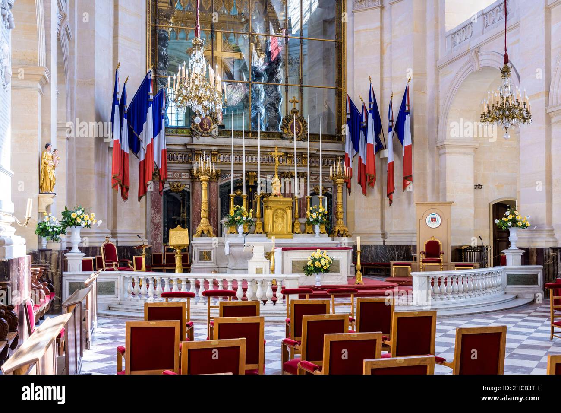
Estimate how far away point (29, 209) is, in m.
7.934
